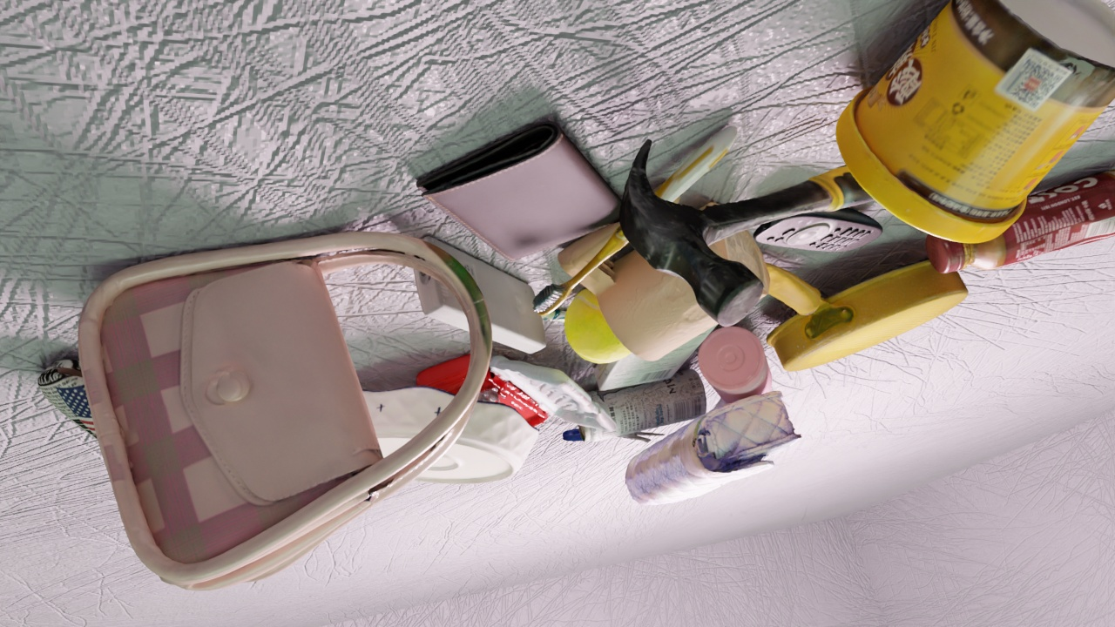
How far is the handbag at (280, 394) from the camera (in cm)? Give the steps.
Opposite edges: (77, 348), (491, 348)
Actual span ≈ 25.2 cm
Span in the image = 491 - 77 = 414 px
Focal length ≈ 800 px
Depth = focal length × actual span / span in the image = 800 × 25.2 / 414 = 48.7 cm
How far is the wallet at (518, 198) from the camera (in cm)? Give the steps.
Opposite edges: (417, 180), (618, 203)
Actual span ≈ 13.0 cm
Span in the image = √((618 - 417)² + (203 - 180)²) = 202 px
Depth = focal length × actual span / span in the image = 800 × 13.0 / 202 = 51.5 cm
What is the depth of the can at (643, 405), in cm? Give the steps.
Opposite edges: (563, 432), (706, 398)
Actual span ≈ 16.9 cm
Span in the image = √((706 - 563)² + (432 - 398)²) = 147 px
Depth = focal length × actual span / span in the image = 800 × 16.9 / 147 = 92.0 cm
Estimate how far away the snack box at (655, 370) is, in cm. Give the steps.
Opposite edges: (595, 368), (712, 330)
Actual span ≈ 12.3 cm
Span in the image = √((712 - 595)² + (368 - 330)²) = 123 px
Depth = focal length × actual span / span in the image = 800 × 12.3 / 123 = 80.0 cm
